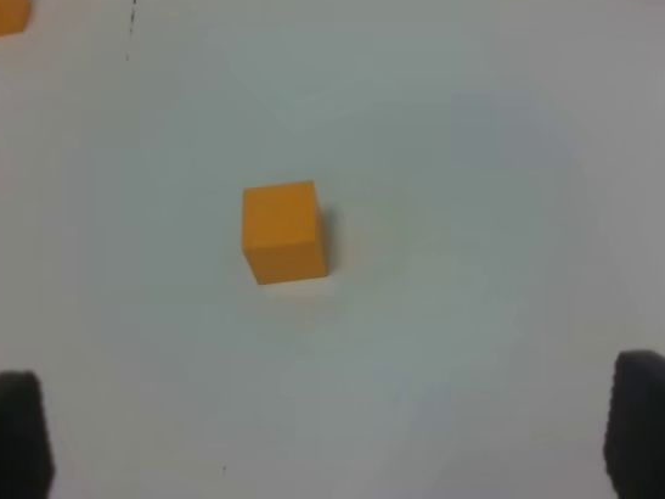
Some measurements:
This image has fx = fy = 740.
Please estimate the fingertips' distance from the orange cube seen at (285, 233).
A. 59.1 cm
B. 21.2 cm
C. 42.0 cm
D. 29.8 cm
B
